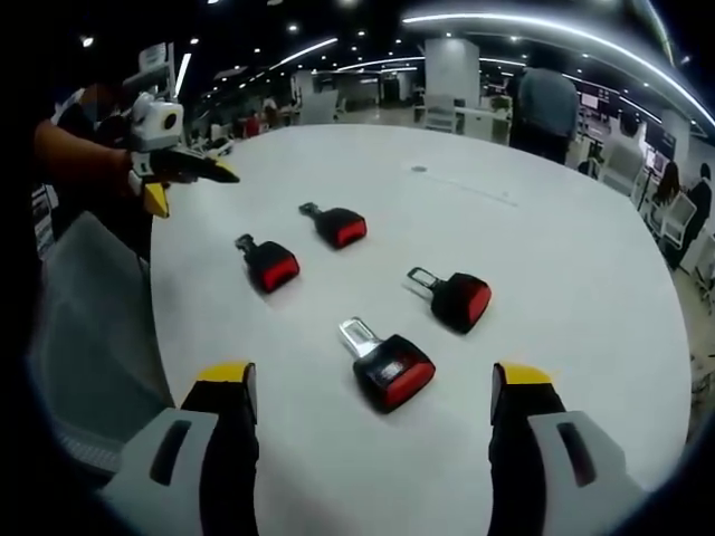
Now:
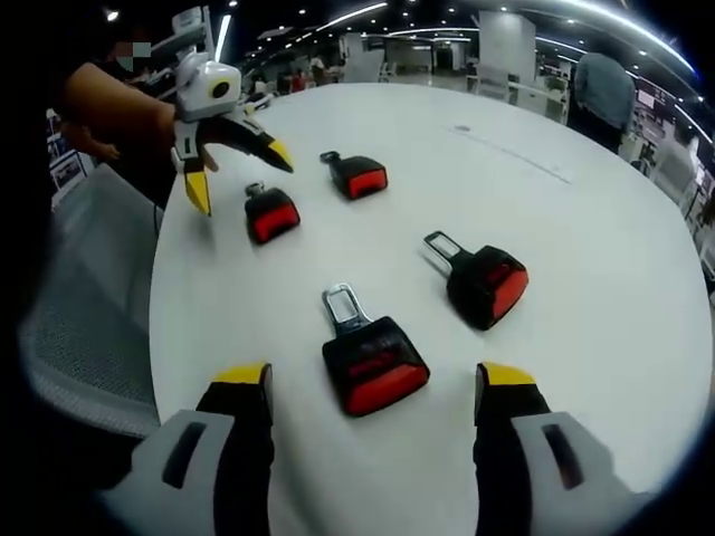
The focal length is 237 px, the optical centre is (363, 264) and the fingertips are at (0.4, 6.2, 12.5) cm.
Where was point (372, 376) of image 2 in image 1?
[395, 377]
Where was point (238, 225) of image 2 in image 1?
[239, 276]
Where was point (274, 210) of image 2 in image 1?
[278, 262]
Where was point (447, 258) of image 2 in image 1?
[427, 287]
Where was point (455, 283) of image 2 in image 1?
[437, 303]
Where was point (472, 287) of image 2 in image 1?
[450, 305]
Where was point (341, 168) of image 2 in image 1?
[324, 220]
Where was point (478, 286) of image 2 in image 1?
[455, 303]
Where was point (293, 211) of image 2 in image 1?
[294, 262]
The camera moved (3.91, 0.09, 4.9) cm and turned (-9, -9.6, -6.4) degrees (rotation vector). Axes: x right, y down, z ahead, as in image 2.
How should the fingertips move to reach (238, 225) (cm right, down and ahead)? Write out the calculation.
Same point in image 1: (239, 276)
Lens distortion: noticeable, but triangulation still works here
Without the rotation = (239, 276) rotated by (9, 9.6, 6.4) degrees = (287, 228)
Parallax in x = 287 − 238 = 49 px
Pixels from centre = 287 − 363 = -76 px
Depth = (focal length × move right − pixels from centre × move ahead) ÷ parallax = (237 × 3.91 − (-76) × 4.9) ÷ 49 = (926.67 − (-372.4)) ÷ 49 = 1299.07 ÷ 49 = 26.5 cm
Right of the camera ≈ -15.7 cm
Down from the camera ≈ -5.0 cm
Offset = (right, down, depth) − fingertips = (-15.7, -5.0, 26.5) − (0.4, 6.2, 12.5) = (-16.1, -11.2, 14.0) cm
Between the fingers? no
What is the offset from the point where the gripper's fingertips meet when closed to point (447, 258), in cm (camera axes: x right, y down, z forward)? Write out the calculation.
Same point in image 1: (427, 287)
Lens distortion: too large to triangulate
Estimated depth ≈ 18.1 cm
Right of the camera ≈ 6.7 cm
Down from the camera ≈ -0.5 cm
Offset = (right, down, depth) − fingertips = (6.7, -0.5, 18.1) − (0.4, 6.2, 12.5) = (6.3, -6.7, 5.6) cm
Between the fingers? no
